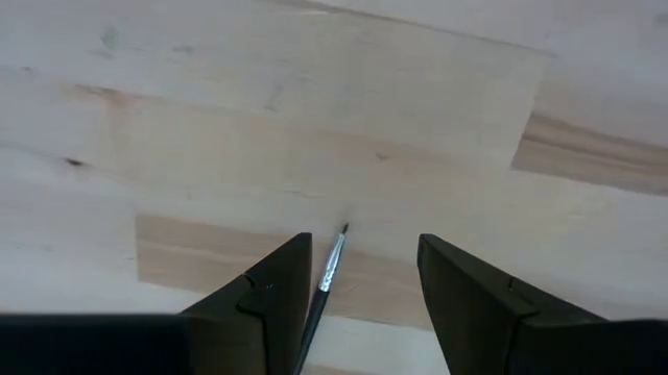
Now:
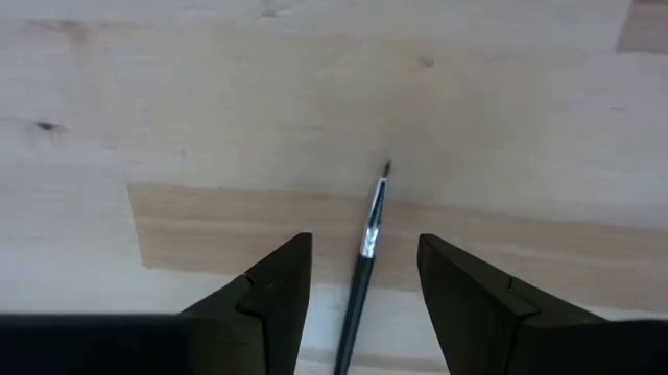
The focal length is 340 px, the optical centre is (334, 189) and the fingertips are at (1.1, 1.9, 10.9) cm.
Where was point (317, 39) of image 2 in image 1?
[303, 129]
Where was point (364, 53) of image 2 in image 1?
[337, 145]
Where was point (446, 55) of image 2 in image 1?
[396, 155]
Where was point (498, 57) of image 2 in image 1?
[433, 161]
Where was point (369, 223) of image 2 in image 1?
[328, 265]
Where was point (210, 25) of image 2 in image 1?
[223, 108]
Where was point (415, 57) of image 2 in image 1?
[374, 153]
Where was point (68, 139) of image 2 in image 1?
[90, 174]
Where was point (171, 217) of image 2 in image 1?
[169, 243]
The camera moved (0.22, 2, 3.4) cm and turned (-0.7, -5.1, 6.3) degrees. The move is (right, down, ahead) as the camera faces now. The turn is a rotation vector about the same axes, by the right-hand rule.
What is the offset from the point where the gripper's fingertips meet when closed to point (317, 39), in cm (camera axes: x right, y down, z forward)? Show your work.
Match in image 1: (303, 129)
Lens distortion: small
With the camera's turn undone = (303, 129) rotated by (0.7, 5.1, -6.3) degrees = (327, 127)
Disparity in y = 127 - 39 = 88 px
Pixels from centre = 127 - 189 = -62 px
Depth = (focal length * move down - pixels from centre * move ahead) / disparity = (340 * 2 - (-62) * 3.4) / 88 = (680 - (-210.8)) / 88 = 890.8 / 88 = 10.1 cm
Right of the camera = (x - centre x) * depth / focal length = (317 - 334) * 10.1 / 340 = -0.5 cm
Down from the camera = (y - centre y) * depth / focal length = (39 - 189) * 10.1 / 340 = -4.5 cm
From the fingertips = (right, down, depth) - fingertips = (-0.5, -4.5, 10.1) - (1.1, 1.9, 10.9) = (-1.6, -6.4, -0.8) cm
Would closing now pinch that exact spot? no
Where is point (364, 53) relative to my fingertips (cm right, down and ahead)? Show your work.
Match in image 1: (337, 145)
Lens distortion: small
With the camera's turn undone = (337, 145) rotated by (0.7, 5.1, -6.3) degrees = (362, 139)
Disparity in y = 139 - 53 = 86 px
Pixels from centre = 139 - 189 = -50 px
Depth = (focal length * move down - pixels from centre * move ahead) / disparity = (340 * 2 - (-50) * 3.4) / 86 = (680 - (-170)) / 86 = 850 / 86 = 9.9 cm
Right of the camera = (x - centre x) * depth / focal length = (364 - 334) * 9.9 / 340 = 0.9 cm
Down from the camera = (y - centre y) * depth / focal length = (53 - 189) * 9.9 / 340 = -4.0 cm
From the fingertips = (right, down, depth) - fingertips = (0.9, -4.0, 9.9) - (1.1, 1.9, 10.9) = (-0.2, -5.9, -1.0) cm
Would closing now pinch that exact spot? no
